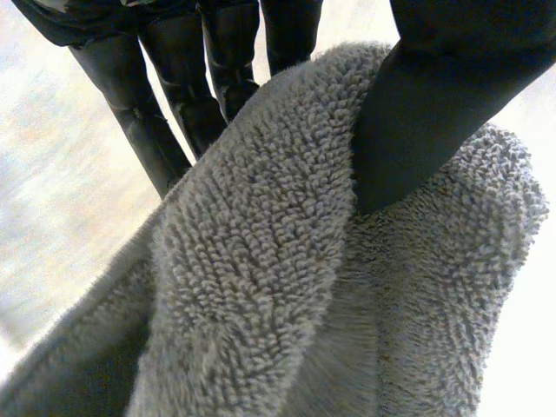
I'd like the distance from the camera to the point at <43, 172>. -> I'd estimate 49.2 cm.
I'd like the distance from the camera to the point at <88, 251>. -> I'd estimate 51.3 cm.
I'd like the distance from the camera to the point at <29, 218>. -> I'd estimate 49.1 cm.
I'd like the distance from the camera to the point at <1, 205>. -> I'd estimate 48.1 cm.
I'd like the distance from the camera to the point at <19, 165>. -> I'd estimate 48.4 cm.
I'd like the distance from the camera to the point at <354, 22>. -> I'd estimate 59.6 cm.
